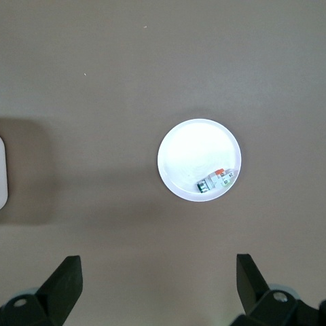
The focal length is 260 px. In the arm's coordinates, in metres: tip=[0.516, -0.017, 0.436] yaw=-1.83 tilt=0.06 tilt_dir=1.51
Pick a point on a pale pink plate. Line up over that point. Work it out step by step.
Pale pink plate: pixel (189, 153)
Spot straight below the gripper: (182, 166)
Gap right in the image ≈ 0.016 m
Gap up in the image ≈ 0.029 m
Image right, in the arm's axes = (cos(yaw), sin(yaw)) = (cos(-1.83), sin(-1.83)) = (-0.256, -0.967)
Image up, in the arm's axes = (-sin(yaw), cos(yaw)) = (0.967, -0.256)
Move = gap right × image right + gap up × image up = 0.016 × (-0.256, -0.967) + 0.029 × (0.967, -0.256) = (0.024, -0.023) m
New position = tip + move = (0.516, -0.017) + (0.024, -0.023) = (0.540, -0.040) m
Distance to move = √(0.024² + (-0.023)²) = 0.033 m
Lined up before the move (within 0.02 m)? 0.033 ≥ 0.02, so no
